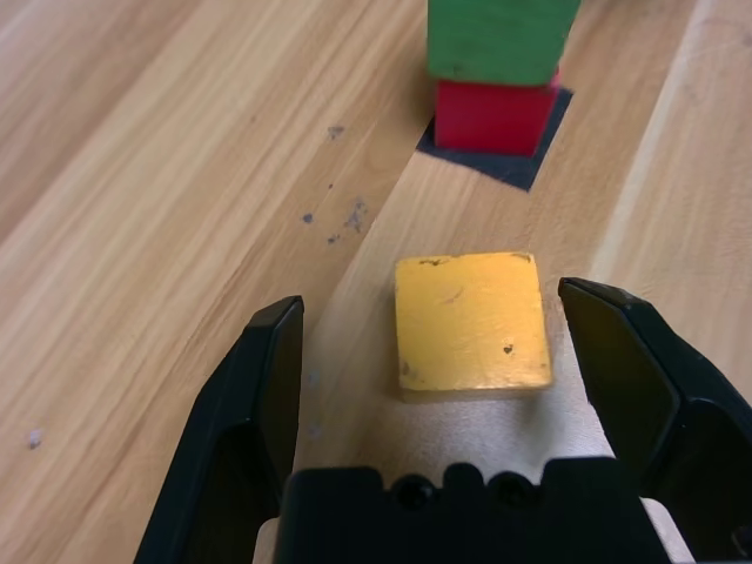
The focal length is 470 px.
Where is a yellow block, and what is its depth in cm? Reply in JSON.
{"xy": [472, 321], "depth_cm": 12.9}
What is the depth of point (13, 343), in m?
0.177
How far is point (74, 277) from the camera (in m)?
0.184
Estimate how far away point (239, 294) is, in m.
0.176
